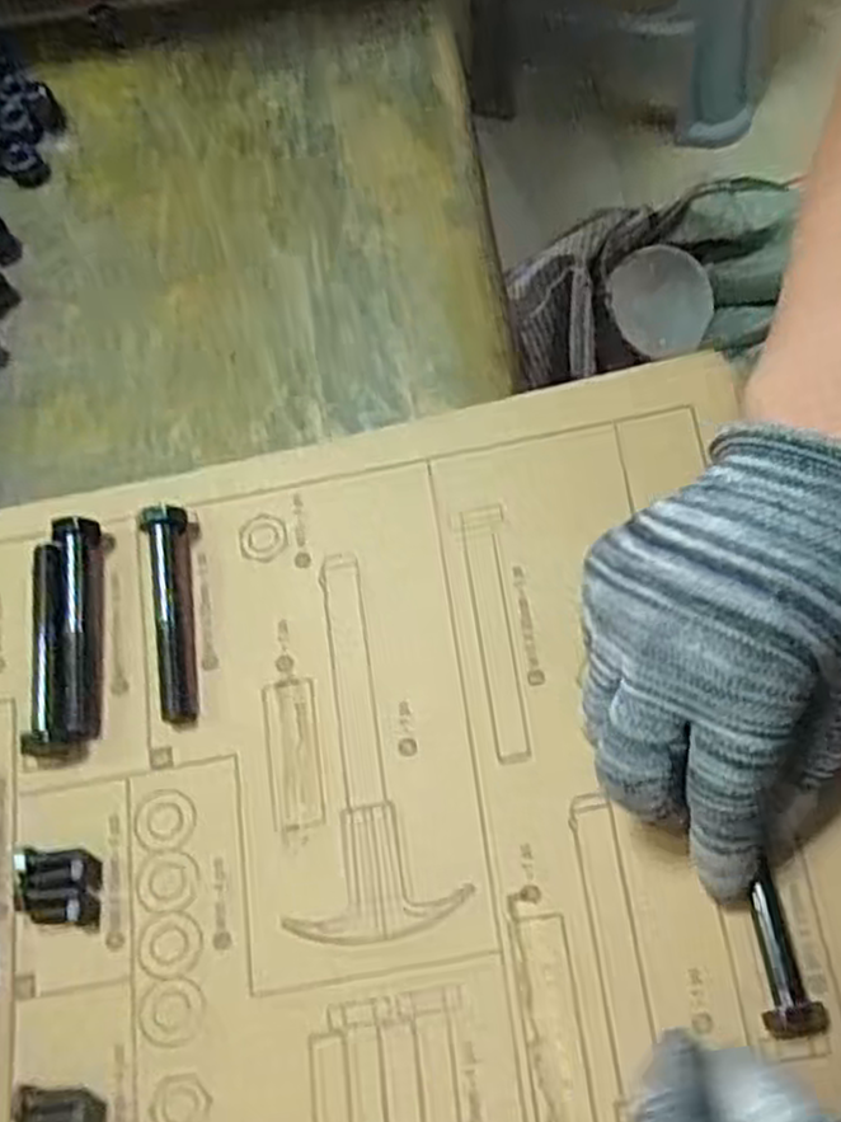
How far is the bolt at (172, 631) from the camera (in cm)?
33.7
